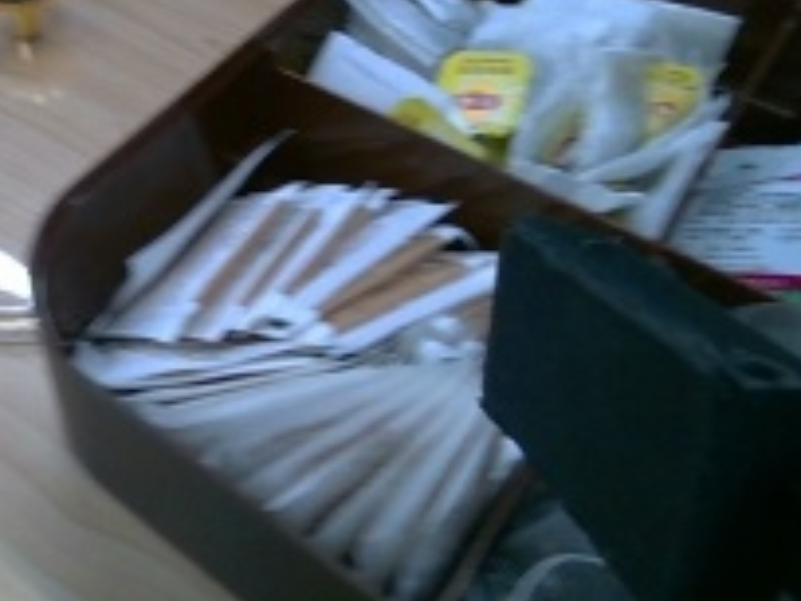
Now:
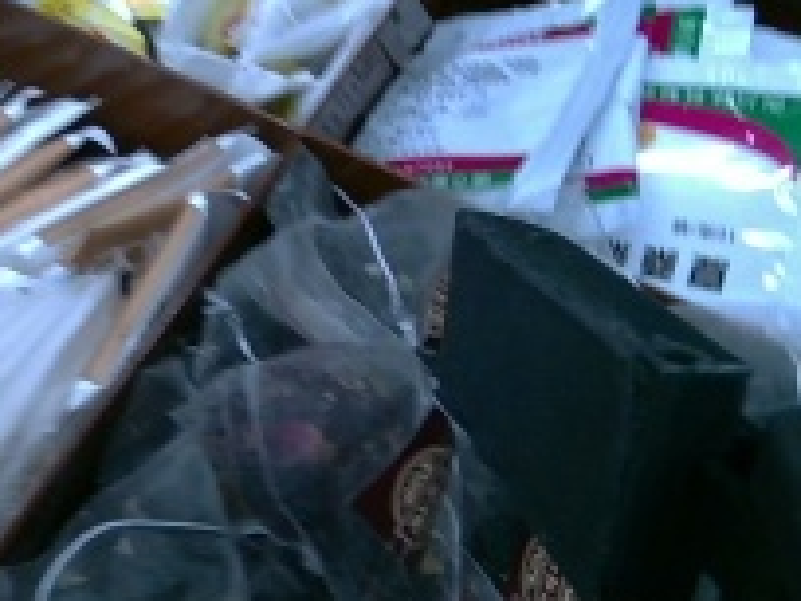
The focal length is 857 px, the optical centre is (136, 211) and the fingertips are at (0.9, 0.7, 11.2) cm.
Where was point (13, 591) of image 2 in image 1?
out of view
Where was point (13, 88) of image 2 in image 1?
[375, 187]
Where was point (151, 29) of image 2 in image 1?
[497, 145]
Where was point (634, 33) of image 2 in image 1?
out of view
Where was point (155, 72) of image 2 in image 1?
[506, 183]
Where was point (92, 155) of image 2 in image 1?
[458, 249]
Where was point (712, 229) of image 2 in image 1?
out of view
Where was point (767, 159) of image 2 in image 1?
out of view
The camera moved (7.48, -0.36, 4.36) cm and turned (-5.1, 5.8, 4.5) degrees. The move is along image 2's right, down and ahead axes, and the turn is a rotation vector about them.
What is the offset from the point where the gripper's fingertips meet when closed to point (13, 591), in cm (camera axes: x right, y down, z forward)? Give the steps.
Same point in image 1: out of view, so can't triangulate
Depth by eye ≈ 13.3 cm
Right of the camera = (x - centre x) × depth / focal length = (13 - 136) × 13.3 / 857 = -1.9 cm
Down from the camera = (y - centre y) × depth / focal length = (591 - 211) × 13.3 / 857 = 5.9 cm
Offset = (right, down, depth) - fingertips = (-1.9, 5.9, 13.3) - (0.9, 0.7, 11.2) = (-2.8, 5.2, 2.1) cm
If I closed now, would that point be between the fingertips? no
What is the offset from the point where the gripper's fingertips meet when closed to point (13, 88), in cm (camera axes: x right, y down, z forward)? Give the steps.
Same point in image 1: (375, 187)
Lens distortion: small
Without the rotation = (375, 187) rotated by (5.1, -5.8, -4.5) degrees = (280, 97)
Disparity in x = 280 - 13 = 267 px
Pixels from centre = 280 - 136 = 144 px
Depth = (focal length × move right - pixels from centre × move ahead) / disparity = (857 × 7.48 - 144 × 4.36) / 267 = (6410.36 - 627.84) / 267 = 5782.52 / 267 = 21.7 cm
Right of the camera = (x - centre x) × depth / focal length = (13 - 136) × 21.7 / 857 = -3.1 cm
Down from the camera = (y - centre y) × depth / focal length = (88 - 211) × 21.7 / 857 = -3.1 cm
Offset = (right, down, depth) - fingertips = (-3.1, -3.1, 21.7) - (0.9, 0.7, 11.2) = (-4.0, -3.8, 10.5) cm
If I closed now, would that point be between the fingertips? no
